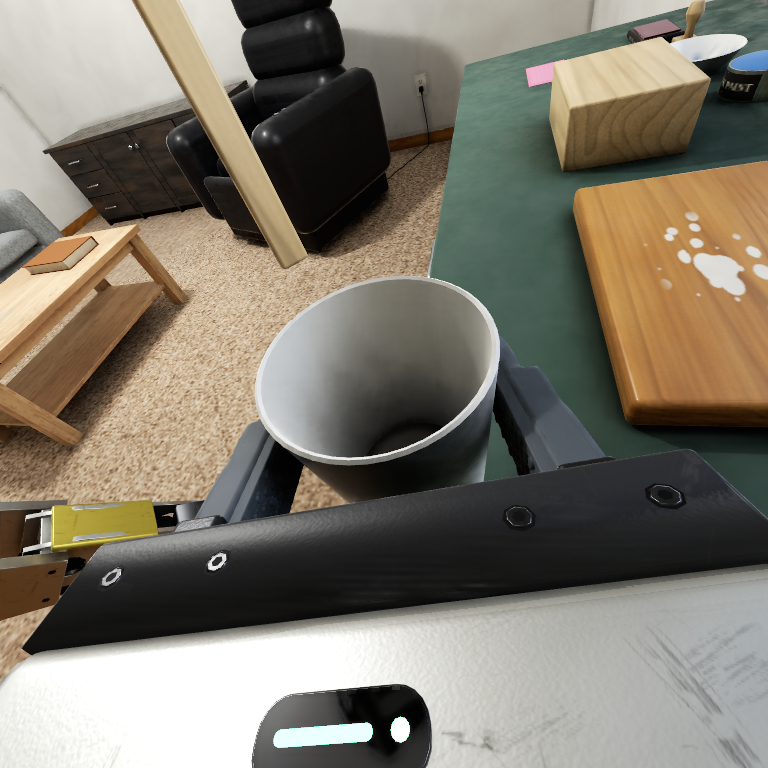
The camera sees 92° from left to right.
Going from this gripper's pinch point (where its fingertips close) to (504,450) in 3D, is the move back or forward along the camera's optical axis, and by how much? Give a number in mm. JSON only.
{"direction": "forward", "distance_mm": 119}

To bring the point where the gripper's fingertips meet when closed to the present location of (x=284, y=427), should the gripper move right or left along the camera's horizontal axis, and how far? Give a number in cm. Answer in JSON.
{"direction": "left", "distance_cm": 3.4}

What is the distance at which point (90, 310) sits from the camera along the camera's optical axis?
198.1cm

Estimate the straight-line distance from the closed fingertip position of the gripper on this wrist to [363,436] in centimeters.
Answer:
4.1

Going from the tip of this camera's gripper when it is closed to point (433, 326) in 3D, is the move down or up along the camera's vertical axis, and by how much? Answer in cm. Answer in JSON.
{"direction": "up", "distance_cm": 1.9}

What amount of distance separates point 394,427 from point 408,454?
10.4 cm

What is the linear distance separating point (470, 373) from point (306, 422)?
64mm

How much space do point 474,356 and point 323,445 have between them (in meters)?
0.07

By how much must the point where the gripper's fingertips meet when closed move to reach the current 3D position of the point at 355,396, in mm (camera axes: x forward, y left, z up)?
(12, 16, -8)

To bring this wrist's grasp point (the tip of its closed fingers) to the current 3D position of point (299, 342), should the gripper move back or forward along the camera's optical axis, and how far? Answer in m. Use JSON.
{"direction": "back", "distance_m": 0.020}

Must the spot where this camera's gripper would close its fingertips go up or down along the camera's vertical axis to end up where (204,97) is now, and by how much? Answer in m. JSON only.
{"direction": "up", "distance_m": 0.119}

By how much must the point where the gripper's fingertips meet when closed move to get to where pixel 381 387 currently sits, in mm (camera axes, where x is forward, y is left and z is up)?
(17, 4, -4)

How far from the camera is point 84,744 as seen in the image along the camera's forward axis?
44 millimetres

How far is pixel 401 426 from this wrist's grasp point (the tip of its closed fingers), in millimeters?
46

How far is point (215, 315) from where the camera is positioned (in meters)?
1.91

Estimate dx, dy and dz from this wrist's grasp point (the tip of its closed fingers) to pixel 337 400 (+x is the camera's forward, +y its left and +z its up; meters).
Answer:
(0.005, 0.023, -0.009)

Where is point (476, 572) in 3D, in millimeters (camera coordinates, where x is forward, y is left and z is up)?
(51, -13, -26)

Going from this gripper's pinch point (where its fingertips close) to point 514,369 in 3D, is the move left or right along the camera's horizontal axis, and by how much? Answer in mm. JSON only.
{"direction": "right", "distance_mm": 37}

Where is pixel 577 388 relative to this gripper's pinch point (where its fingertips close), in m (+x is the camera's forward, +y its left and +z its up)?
(0.136, -0.148, -0.006)

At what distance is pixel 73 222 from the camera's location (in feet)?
11.03
